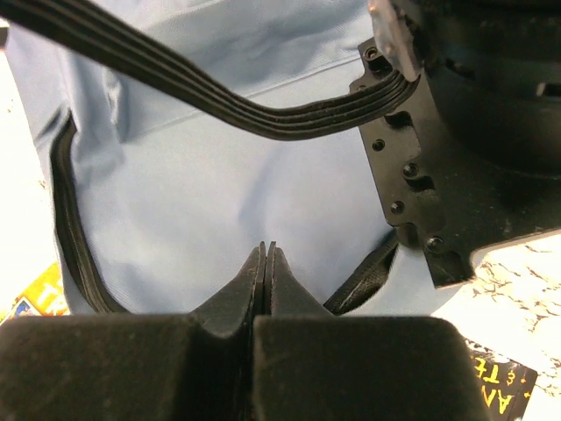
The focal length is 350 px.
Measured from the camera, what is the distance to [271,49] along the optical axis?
260 millimetres

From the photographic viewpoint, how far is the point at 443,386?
0.097 feet

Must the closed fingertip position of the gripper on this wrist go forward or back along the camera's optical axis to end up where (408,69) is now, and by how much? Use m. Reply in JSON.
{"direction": "back", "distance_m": 0.048}

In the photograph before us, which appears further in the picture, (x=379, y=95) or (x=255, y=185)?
(x=255, y=185)

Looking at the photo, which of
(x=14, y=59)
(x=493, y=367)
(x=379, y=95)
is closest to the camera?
(x=379, y=95)

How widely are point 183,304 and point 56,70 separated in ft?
0.749

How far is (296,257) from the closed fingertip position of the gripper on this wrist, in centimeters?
9.2

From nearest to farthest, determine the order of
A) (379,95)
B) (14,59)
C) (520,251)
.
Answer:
(379,95)
(520,251)
(14,59)

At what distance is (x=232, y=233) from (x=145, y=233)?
0.067 meters

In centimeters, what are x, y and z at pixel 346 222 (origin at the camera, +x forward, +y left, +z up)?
(23.9, -4.4, -0.7)

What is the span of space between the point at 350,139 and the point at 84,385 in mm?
238

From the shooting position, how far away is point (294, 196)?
249 mm

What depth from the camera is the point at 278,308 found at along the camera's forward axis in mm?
85

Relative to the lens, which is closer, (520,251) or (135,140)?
(520,251)

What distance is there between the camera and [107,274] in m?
0.252

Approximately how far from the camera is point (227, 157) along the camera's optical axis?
26.2cm

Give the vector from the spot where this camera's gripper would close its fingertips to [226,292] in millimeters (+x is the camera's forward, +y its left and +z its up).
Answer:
(-52, 10, -3)

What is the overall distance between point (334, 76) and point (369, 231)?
11.8 cm

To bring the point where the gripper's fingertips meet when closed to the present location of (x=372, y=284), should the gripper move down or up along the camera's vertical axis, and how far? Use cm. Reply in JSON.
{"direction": "down", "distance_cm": 2.7}

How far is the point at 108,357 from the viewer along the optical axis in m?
0.031

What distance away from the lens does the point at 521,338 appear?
8.75 inches

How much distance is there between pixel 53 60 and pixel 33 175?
3.99 inches

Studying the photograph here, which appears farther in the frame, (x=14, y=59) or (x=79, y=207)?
(x=14, y=59)

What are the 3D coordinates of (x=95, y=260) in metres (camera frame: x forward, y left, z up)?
(0.255, 0.140, -0.036)

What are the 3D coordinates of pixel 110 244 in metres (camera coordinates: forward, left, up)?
(0.259, 0.130, -0.024)

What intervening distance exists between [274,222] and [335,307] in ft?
0.236

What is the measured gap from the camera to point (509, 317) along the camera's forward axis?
0.739 feet
